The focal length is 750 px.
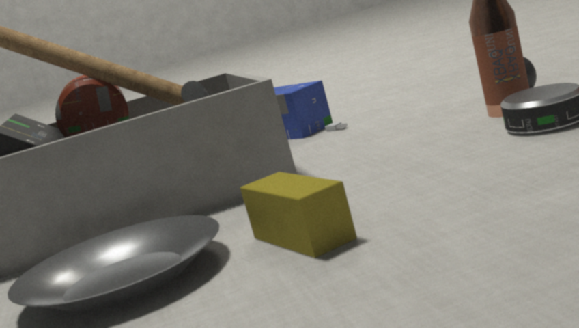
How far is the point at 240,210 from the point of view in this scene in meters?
0.792

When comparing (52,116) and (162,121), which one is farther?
(52,116)

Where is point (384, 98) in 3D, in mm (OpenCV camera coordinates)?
(156, -109, 1236)

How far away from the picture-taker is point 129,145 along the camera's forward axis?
31.16 inches

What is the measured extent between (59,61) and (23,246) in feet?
0.775

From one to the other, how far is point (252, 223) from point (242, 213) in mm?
105

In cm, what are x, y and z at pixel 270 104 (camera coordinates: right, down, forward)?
(-2.1, -6.5, 82.2)

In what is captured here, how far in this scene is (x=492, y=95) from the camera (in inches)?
34.91

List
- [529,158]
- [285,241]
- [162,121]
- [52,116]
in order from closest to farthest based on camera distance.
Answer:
[285,241] → [529,158] → [162,121] → [52,116]

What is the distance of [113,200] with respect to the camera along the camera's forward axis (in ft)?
2.611

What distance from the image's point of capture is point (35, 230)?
78.1cm

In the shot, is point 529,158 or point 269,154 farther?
point 269,154

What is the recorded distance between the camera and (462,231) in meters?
0.566

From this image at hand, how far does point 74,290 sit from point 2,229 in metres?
0.159

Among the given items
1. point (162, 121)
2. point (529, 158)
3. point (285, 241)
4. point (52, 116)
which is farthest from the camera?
point (52, 116)

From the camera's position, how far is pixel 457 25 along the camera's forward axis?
6.770 ft

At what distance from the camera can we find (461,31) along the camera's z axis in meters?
1.908

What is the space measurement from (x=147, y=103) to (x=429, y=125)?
0.385 metres

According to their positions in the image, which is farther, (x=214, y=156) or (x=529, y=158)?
(x=214, y=156)

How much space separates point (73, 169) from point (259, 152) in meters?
0.198

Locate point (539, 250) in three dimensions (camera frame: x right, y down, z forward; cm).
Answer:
(16.6, 5.7, 49.7)

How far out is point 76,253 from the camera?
0.722 metres

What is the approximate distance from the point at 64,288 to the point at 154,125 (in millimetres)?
205
